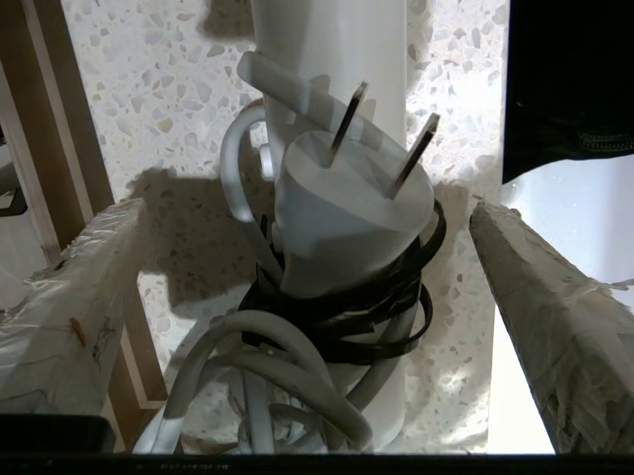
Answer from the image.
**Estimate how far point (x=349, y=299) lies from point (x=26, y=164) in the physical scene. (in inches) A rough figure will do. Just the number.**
21

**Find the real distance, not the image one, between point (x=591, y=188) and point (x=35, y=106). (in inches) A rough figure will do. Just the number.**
23

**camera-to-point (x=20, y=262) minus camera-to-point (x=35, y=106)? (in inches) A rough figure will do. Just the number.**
13

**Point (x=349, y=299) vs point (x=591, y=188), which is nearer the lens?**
point (x=349, y=299)

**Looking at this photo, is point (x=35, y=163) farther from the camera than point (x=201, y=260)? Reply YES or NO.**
YES

